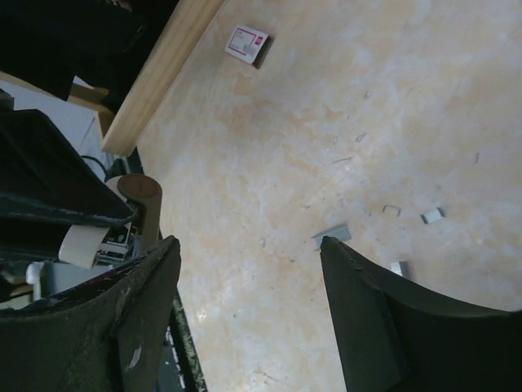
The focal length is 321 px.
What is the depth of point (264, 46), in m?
0.384
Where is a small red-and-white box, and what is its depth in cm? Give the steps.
Pixel: (246, 42)
Opposite edges: (238, 58), (253, 29)
Span in pixels = √((253 - 238)² + (58 - 29)²) = 33 px
Actual span ≈ 3.8 cm
Depth = focal length × actual span / span in pixels = 321 × 3.8 / 33 = 37.0 cm
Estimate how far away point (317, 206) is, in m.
0.301
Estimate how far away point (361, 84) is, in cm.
28.7
